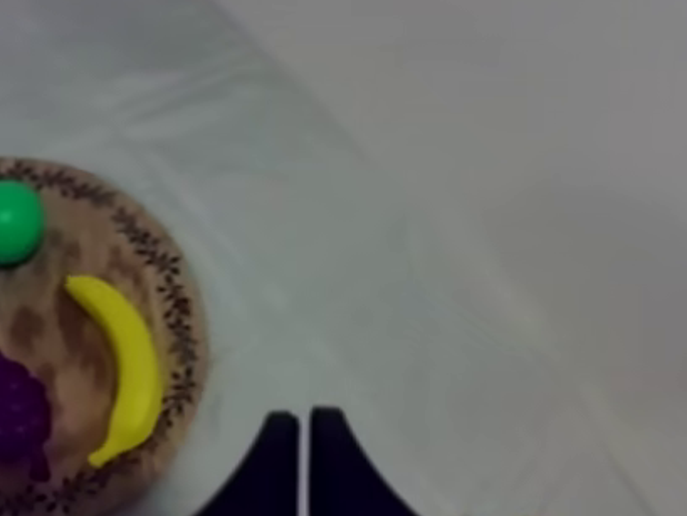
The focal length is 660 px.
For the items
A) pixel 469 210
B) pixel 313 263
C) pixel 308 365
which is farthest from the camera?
pixel 469 210

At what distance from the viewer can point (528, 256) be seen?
2.066 feet

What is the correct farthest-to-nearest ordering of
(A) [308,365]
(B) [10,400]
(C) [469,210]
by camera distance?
(C) [469,210]
(A) [308,365]
(B) [10,400]

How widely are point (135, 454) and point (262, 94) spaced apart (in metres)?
0.384

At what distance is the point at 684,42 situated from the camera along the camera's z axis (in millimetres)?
471

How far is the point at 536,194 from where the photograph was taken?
0.603 metres

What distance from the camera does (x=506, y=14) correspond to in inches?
21.97

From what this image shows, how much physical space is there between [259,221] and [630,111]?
0.343 meters

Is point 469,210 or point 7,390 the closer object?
point 7,390

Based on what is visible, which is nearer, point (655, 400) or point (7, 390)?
point (7, 390)

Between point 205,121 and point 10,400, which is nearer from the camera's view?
point 10,400

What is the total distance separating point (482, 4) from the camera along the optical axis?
1.863 ft

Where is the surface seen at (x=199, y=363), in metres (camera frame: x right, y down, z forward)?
(-0.108, 0.079, 0.478)

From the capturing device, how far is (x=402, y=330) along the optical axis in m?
0.582

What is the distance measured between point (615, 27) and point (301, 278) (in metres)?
0.352

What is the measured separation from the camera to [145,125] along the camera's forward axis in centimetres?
57.5

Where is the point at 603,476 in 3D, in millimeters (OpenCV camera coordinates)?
(265, 219, 599)

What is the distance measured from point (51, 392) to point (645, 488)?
0.583 m

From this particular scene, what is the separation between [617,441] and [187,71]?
0.582 metres

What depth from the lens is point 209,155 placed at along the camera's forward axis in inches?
23.10

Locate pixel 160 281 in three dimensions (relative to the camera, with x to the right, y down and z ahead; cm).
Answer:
(-14.4, 1.8, 50.0)

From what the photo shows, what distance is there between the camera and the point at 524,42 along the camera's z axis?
56.0 centimetres

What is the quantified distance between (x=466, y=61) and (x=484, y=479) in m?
0.387
